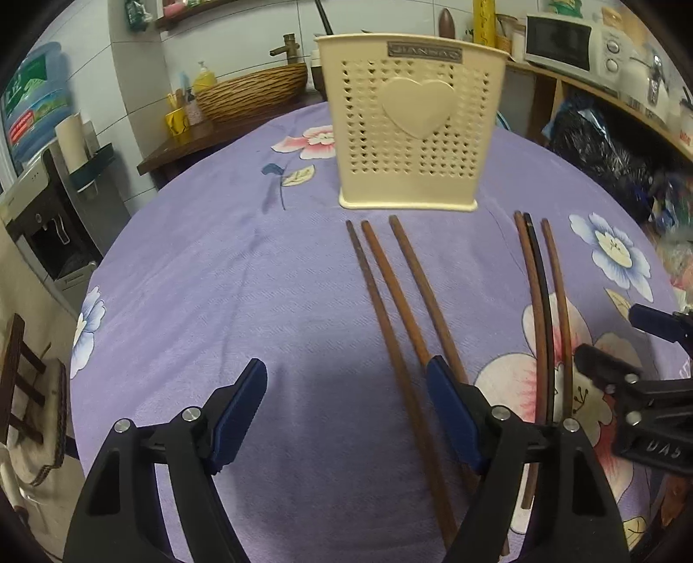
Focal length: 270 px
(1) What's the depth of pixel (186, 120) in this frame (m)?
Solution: Close to 0.739 meters.
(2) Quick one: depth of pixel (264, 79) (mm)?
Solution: Close to 535 millimeters.
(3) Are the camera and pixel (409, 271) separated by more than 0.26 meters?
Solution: no
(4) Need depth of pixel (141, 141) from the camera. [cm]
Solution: Looks like 57.6 centimeters.
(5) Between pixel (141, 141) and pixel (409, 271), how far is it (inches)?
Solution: Straight line: 37.7 inches.
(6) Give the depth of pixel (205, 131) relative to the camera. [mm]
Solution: Estimated at 636 millimeters.
